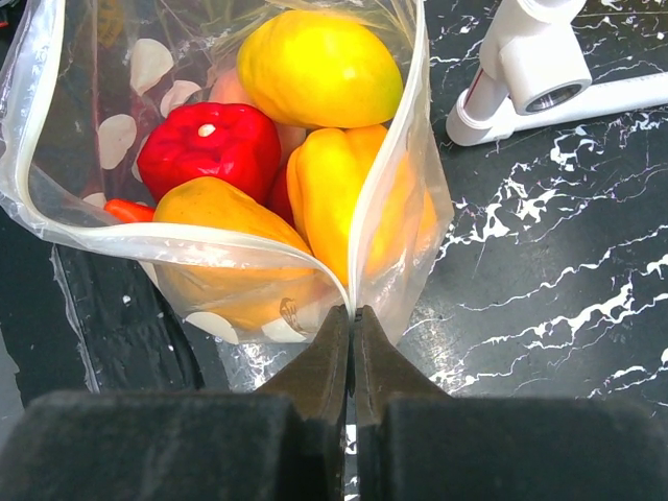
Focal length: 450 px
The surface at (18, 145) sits 15.3 centimetres from the camera.
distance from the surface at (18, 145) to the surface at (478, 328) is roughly 31.0 centimetres
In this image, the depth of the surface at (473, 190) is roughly 36.7 centimetres.
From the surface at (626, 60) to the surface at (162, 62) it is 37.8 centimetres.
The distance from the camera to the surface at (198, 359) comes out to 35.7 centimetres.
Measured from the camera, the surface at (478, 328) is 35.2 centimetres away.
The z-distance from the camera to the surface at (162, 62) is 23.6 centimetres.
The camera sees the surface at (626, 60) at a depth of 37.9 centimetres.
